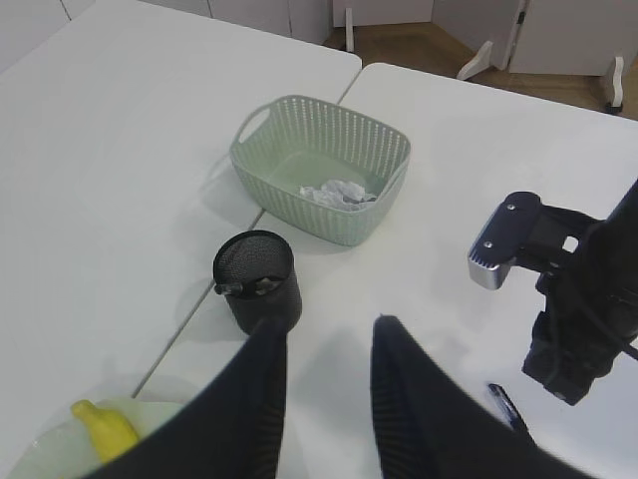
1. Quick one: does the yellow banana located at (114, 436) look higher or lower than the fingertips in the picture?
The yellow banana located at (114, 436) is lower in the picture.
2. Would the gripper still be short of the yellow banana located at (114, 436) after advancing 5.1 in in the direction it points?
Yes.
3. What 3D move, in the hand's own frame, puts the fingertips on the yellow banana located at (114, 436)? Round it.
Move 19 cm left, 27 cm down and 25 cm forward.
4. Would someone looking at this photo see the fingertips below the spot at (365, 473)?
No.
